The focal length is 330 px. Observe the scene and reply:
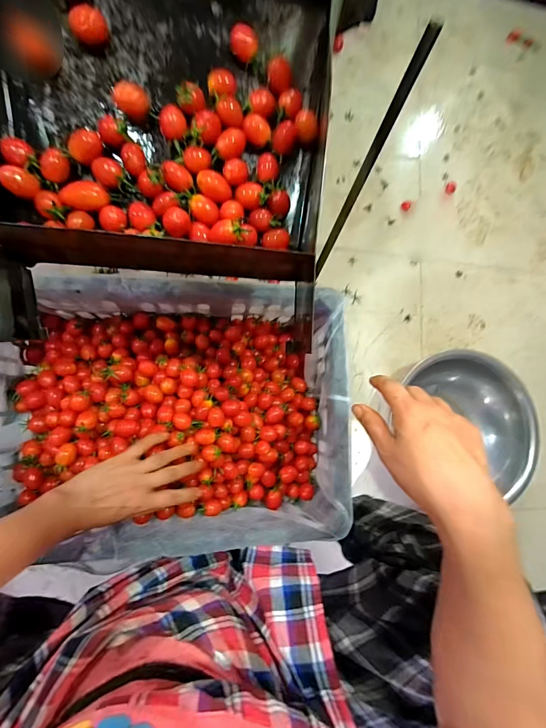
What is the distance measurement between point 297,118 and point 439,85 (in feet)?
2.684

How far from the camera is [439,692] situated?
24.9cm

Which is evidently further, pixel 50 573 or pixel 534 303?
pixel 534 303

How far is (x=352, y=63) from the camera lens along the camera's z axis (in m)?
0.794

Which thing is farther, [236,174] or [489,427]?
[489,427]

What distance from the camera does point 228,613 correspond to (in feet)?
1.153

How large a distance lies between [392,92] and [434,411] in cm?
91.0

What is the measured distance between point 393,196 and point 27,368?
2.707ft

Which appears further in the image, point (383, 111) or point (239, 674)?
point (383, 111)

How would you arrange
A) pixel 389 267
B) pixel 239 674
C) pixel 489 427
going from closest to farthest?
pixel 239 674 → pixel 489 427 → pixel 389 267

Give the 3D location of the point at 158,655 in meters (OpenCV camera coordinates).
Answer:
(-0.108, 0.274, 0.308)

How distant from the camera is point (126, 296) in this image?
426 mm

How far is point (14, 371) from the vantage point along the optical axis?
444 millimetres

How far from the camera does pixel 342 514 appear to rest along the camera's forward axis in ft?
1.402

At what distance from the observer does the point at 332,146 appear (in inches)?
30.55

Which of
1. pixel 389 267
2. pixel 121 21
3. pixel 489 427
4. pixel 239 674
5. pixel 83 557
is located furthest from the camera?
pixel 389 267

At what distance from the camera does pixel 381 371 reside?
0.728 metres

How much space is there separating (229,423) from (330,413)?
0.469 feet

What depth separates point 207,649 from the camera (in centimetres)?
31.4

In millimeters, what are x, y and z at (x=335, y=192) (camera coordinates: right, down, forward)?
(147, -407, 776)

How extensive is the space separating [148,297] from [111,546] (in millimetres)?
309

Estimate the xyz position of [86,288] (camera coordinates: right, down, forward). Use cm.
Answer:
(-23.7, -9.5, 41.5)

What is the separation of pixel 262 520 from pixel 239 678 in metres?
0.158
